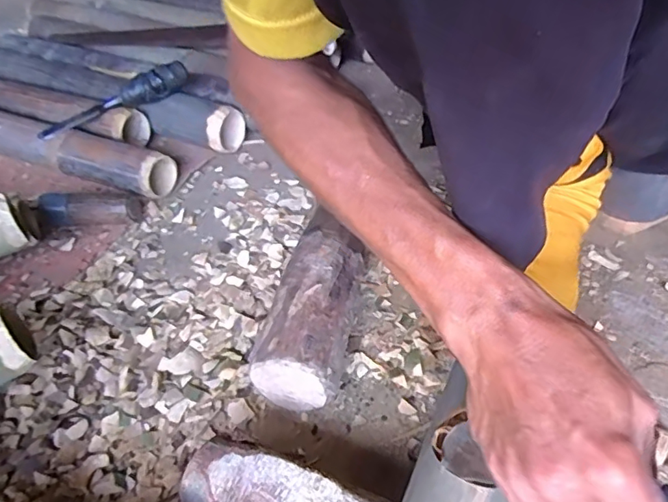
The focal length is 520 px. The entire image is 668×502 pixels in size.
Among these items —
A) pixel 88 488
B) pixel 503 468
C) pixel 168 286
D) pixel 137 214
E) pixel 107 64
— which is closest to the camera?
pixel 503 468

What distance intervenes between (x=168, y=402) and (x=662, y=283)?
0.481m

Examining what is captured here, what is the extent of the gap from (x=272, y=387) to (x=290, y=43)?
0.267m

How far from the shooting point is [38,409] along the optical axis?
448mm

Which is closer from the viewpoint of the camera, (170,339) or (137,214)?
(170,339)

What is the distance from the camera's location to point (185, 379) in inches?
18.44

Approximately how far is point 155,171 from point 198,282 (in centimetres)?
15.2

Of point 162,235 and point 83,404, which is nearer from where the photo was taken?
point 83,404

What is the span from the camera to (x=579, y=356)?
0.225 m

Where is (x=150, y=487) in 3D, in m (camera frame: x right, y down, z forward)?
(-0.141, 0.182, 0.404)

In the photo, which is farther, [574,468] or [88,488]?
[88,488]

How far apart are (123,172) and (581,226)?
0.480m

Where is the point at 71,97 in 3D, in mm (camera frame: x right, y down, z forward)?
(-351, -205, 701)

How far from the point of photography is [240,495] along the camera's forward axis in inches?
13.41

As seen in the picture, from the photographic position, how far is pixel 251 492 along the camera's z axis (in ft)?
1.129

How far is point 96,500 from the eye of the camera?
39.5 centimetres

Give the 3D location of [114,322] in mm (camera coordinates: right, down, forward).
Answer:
(-216, 70, 514)

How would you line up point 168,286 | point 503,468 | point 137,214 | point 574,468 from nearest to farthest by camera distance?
point 574,468 → point 503,468 → point 168,286 → point 137,214

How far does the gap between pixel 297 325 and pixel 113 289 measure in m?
0.235

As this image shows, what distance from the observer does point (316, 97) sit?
0.988ft

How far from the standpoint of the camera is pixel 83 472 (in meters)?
0.409

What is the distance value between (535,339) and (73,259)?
1.672 ft

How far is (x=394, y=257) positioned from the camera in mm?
279
